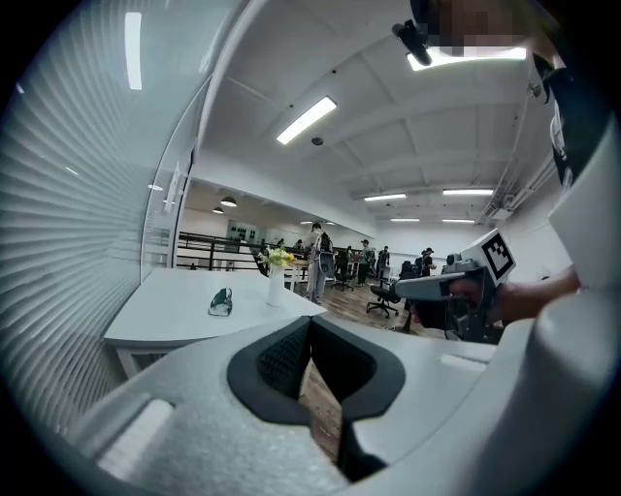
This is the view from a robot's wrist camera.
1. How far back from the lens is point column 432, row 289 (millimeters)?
150 mm.
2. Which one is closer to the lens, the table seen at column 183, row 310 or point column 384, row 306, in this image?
The table seen at column 183, row 310.
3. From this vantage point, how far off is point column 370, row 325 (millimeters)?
2139 mm.
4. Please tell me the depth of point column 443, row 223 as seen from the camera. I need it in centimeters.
447.3 cm.
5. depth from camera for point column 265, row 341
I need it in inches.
2.7 in.
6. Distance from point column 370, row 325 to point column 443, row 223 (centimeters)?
535.3 cm.
